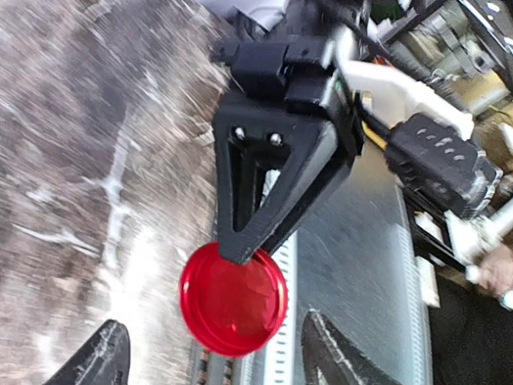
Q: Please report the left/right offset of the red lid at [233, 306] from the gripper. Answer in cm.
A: right: 1.0 cm
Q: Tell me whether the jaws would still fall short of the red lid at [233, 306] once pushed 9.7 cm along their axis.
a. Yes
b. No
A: b
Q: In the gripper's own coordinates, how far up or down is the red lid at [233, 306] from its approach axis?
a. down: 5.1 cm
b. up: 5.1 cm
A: a
